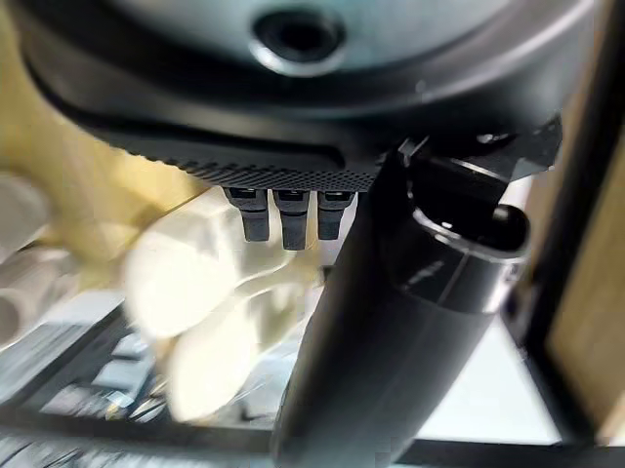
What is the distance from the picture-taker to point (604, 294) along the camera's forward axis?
0.25 meters

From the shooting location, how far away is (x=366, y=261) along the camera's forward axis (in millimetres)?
67

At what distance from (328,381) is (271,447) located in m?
0.05

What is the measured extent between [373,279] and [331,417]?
41 millimetres

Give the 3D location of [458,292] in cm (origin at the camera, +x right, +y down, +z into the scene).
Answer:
(2.7, 1.0, 6.1)

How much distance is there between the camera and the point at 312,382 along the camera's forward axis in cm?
8.1

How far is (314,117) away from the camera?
6.0 centimetres

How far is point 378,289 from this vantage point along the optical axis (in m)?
0.07

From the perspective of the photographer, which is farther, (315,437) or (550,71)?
(315,437)

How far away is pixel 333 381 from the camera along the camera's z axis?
0.08 m

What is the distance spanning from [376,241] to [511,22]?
0.141 ft

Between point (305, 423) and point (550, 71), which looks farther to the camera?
point (305, 423)

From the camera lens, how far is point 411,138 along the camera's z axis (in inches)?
2.36

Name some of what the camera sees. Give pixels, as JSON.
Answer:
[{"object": "white slipper", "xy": [194, 293]}]

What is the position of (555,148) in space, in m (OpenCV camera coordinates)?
(0.048, -0.021, 0.063)

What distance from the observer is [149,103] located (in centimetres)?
5.4

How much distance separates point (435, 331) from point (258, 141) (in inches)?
2.32
